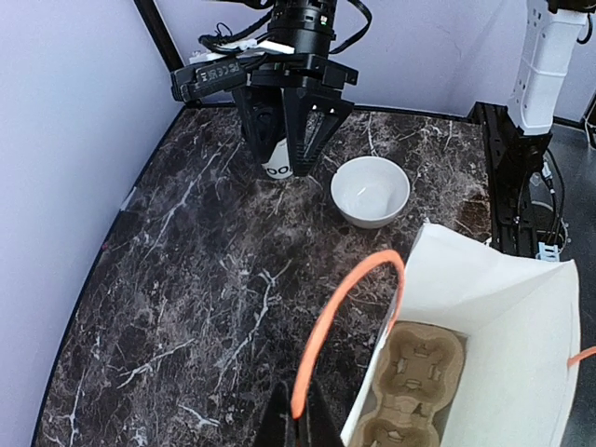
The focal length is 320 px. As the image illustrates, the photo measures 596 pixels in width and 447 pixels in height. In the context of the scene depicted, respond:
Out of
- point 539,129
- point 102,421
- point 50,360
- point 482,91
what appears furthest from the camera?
point 482,91

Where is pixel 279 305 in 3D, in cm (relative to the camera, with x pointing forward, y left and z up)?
(45.8, 1.5, -11.9)

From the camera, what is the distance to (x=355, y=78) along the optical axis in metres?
0.25

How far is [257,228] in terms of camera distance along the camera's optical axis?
0.53 meters

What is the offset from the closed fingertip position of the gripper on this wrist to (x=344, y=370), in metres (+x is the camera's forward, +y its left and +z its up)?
(0.300, -0.070, -0.140)

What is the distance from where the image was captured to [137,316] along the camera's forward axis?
49.1cm

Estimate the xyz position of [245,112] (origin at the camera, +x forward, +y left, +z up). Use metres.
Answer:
(0.285, 0.042, 0.105)

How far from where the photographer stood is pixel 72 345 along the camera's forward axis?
48.2cm

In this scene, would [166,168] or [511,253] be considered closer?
[511,253]

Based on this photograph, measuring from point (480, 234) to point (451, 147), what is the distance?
0.611 feet

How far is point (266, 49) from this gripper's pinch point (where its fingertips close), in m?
0.23

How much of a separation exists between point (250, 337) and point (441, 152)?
461 millimetres

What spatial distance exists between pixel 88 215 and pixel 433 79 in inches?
30.48

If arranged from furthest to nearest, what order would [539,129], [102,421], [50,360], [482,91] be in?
[482,91], [50,360], [102,421], [539,129]

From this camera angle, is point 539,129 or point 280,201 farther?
point 280,201

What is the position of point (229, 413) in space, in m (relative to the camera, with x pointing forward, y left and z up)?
(0.387, 0.084, -0.264)

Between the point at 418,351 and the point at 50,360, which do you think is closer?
the point at 418,351

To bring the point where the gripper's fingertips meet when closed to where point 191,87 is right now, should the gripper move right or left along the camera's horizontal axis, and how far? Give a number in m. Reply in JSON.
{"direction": "left", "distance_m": 0.070}

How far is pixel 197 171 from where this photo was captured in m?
0.63

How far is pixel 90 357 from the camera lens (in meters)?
0.47

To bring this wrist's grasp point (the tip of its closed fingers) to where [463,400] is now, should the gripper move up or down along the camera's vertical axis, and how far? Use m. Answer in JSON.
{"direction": "down", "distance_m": 0.149}

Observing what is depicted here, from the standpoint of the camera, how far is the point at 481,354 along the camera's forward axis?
29.1 cm

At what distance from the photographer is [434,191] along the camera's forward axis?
1.643 feet

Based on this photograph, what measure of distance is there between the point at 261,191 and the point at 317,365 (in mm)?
315

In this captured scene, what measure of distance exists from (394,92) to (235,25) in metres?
0.39

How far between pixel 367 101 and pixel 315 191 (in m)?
0.30

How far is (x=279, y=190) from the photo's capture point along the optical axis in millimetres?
565
